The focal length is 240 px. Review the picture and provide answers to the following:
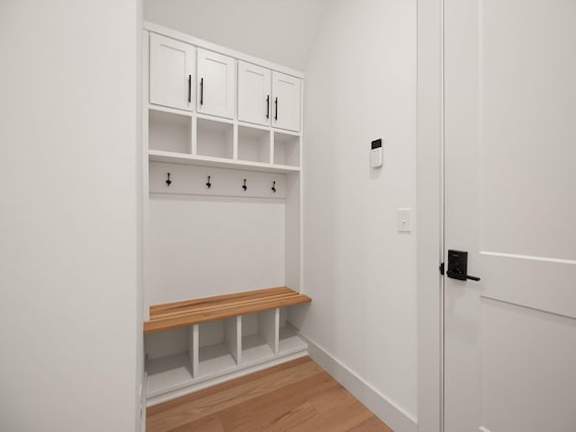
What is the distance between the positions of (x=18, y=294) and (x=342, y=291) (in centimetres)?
158

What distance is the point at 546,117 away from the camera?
0.80 m

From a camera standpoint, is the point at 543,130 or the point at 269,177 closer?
the point at 543,130

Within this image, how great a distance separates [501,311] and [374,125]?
1099 mm

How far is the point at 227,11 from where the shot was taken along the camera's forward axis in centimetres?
174

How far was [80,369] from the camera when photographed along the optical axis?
0.98 metres

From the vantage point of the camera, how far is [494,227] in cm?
94

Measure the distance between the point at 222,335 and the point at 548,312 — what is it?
207cm

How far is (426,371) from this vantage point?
3.72 feet

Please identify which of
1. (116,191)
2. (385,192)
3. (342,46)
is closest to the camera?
(116,191)

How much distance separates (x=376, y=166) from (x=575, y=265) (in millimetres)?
896

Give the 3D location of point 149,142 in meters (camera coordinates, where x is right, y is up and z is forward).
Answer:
(-1.03, 0.55, 1.85)

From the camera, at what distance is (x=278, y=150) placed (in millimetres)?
2321

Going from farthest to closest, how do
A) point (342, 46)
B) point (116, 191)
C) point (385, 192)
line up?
point (342, 46), point (385, 192), point (116, 191)

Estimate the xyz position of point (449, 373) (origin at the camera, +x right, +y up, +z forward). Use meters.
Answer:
(0.74, -0.71, 1.06)

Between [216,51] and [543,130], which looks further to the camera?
[216,51]

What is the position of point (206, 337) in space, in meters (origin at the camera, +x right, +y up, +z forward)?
(-0.68, -1.01, 2.04)

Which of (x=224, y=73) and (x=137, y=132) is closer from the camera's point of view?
(x=137, y=132)

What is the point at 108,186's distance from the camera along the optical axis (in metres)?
1.02

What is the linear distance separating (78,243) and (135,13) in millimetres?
983

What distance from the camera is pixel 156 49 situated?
1.59 metres

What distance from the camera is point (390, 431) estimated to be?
1284mm

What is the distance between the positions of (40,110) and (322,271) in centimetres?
173
